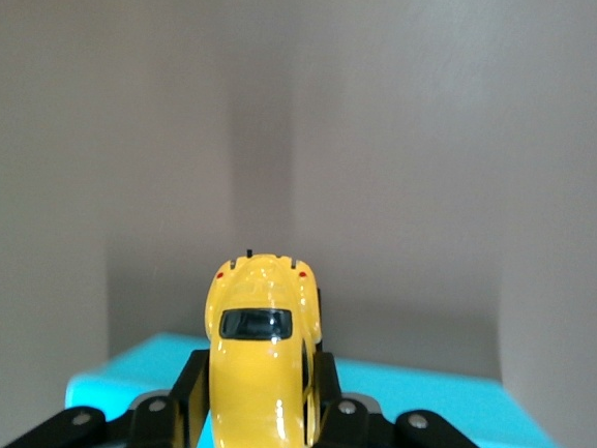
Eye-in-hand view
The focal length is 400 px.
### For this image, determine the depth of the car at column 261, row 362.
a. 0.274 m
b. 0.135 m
b

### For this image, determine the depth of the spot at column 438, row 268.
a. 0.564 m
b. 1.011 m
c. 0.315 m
c

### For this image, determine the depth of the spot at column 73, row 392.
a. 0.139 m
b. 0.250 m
b

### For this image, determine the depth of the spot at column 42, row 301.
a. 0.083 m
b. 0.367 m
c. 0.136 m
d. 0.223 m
b

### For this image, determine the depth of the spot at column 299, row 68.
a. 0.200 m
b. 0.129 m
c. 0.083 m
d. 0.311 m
d

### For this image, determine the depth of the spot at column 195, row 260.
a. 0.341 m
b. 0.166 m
a

